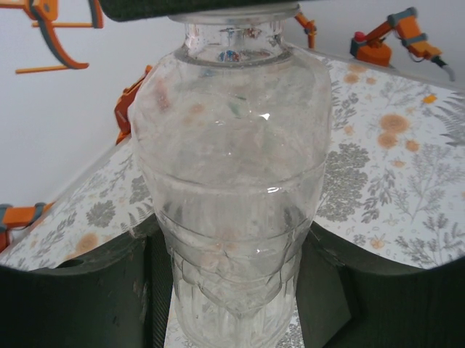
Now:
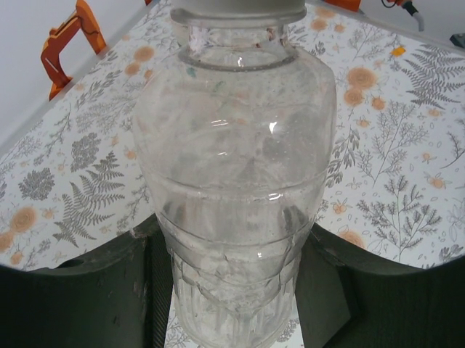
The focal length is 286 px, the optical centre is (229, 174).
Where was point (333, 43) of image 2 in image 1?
[365, 94]
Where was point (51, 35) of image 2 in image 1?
[124, 93]
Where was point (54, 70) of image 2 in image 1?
[123, 120]
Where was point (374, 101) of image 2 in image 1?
[408, 143]
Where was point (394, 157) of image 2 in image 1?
[431, 196]
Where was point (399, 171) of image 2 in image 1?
[437, 209]
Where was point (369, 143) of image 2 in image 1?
[405, 182]
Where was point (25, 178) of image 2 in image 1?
[92, 208]
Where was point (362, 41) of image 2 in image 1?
[393, 91]
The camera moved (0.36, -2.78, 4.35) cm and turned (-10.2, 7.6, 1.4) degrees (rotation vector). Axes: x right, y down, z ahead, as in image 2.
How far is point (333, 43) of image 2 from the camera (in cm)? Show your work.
In image 1: (365, 94)
Lens distortion: small
Corrected for the turn = (365, 94) rotated by (10.2, -7.6, -1.4) degrees = (326, 39)
Disparity in x = 326 − 333 = -7 px, too small to triangulate
Depth by eye ≈ 50.7 cm
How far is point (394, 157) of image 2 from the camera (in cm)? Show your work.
In image 1: (431, 196)
Lens distortion: small
Corrected for the turn = (431, 196) rotated by (10.2, -7.6, -1.4) degrees = (379, 141)
Disparity in y = 141 − 157 = -16 px
Pixels from centre = 141 − 174 = -33 px
Depth = (focal length × move down − pixels from centre × move ahead) / disparity = (286 × (-2.78) − (-33) × 4.35) / (-16) = (-795.08 − (-143.55)) / (-16) = -651.53 / (-16) = 40.7 cm
